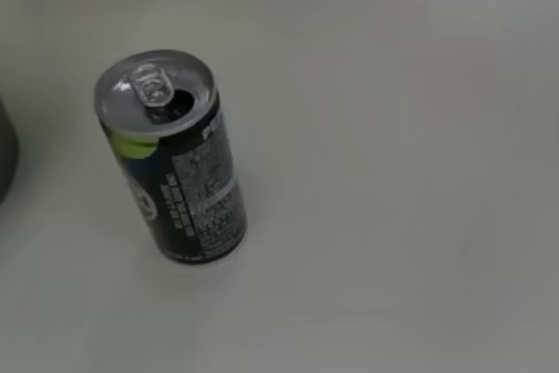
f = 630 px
What's the physical length of the can in centimetres?
11.2 cm.
Tell me how wide the can is. Use centimetres.
4.9 cm.
please estimate depth for the can
Use centimetres.
26.8 cm.
